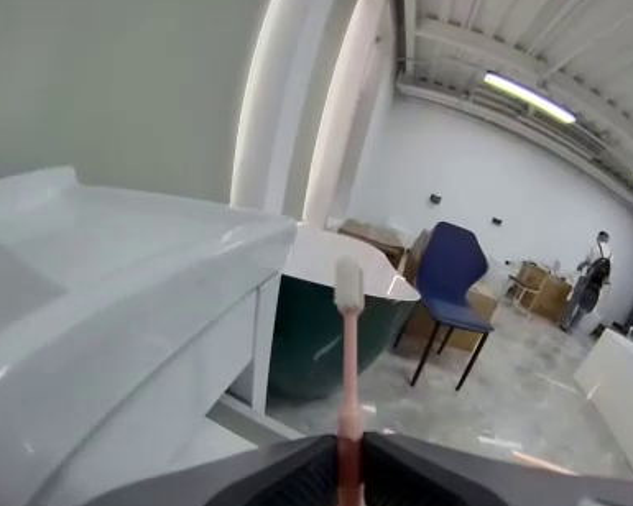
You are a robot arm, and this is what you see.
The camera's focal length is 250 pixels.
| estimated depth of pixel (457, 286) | 131.9cm |
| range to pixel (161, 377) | 11.5cm |
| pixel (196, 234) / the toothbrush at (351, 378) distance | 20.7cm |
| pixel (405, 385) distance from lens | 111.9cm |
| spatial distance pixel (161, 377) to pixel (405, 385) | 130.6cm |
